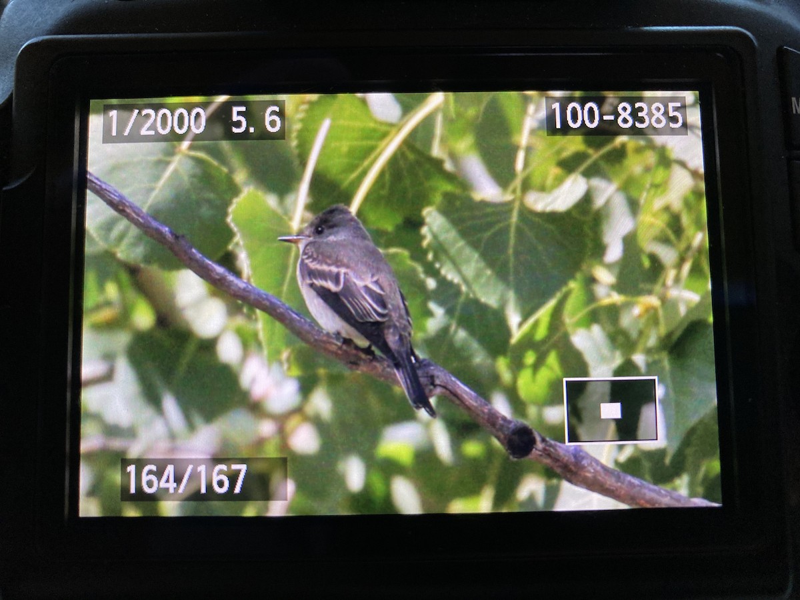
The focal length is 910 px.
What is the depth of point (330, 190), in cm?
9.2
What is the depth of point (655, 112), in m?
0.09
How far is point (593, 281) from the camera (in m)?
0.09
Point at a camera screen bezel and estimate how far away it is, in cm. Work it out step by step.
Position in the image: (407, 77)
Edge pixels: (43, 273), (753, 317)
Size in pixels = √((753 − 43)² + (317 − 273)²) = 711 px
Actual size ≈ 7.2 cm
Distance from the camera = focal length × actual size / size in pixels = 910 × 7.2 / 711 = 9.2 cm
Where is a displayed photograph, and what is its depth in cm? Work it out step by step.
Position in the image: (395, 305)
Edge pixels: (83, 309), (707, 300)
Size in pixels = √((707 − 83)² + (309 − 300)²) = 624 px
Actual size ≈ 6.3 cm
Distance from the camera = focal length × actual size / size in pixels = 910 × 6.3 / 624 = 9.2 cm
